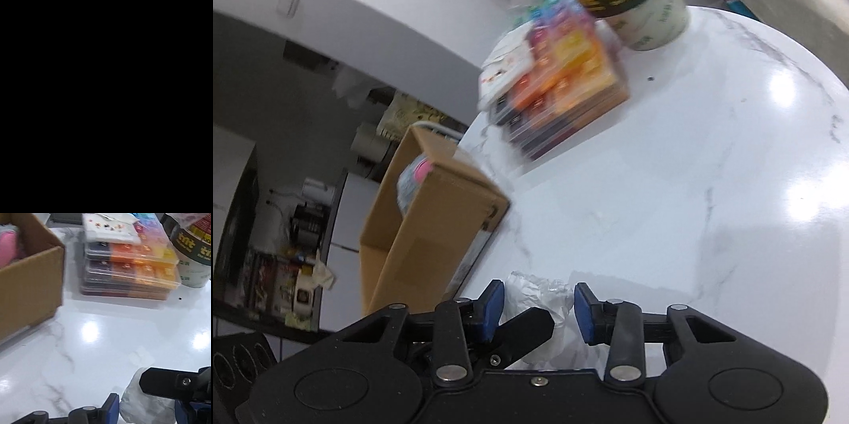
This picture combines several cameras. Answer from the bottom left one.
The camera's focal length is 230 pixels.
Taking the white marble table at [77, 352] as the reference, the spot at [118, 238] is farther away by 0.04m.
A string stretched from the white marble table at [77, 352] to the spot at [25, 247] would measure 0.15m.
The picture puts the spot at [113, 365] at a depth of 0.25m.
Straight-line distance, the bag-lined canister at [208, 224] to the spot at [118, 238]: 0.13m.
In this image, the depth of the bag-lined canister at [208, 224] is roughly 0.28m.
